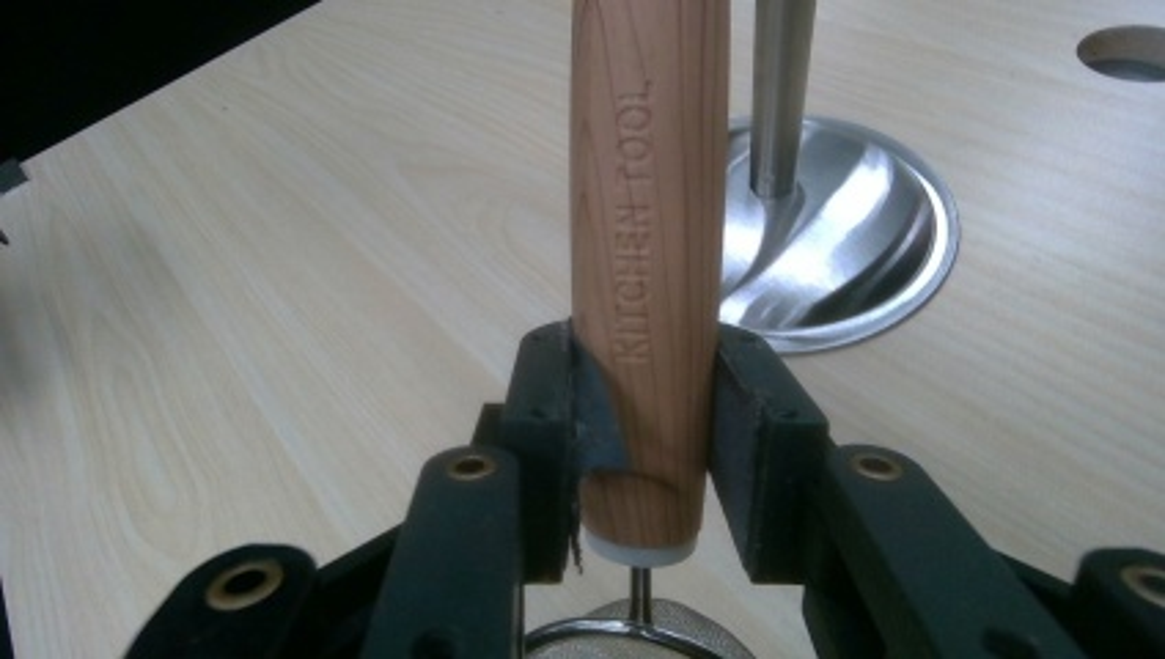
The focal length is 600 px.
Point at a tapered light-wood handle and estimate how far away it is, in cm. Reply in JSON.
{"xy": [649, 75], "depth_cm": 7.7}
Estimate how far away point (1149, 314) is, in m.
0.203
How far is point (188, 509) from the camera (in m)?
0.232
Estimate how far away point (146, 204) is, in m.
0.374
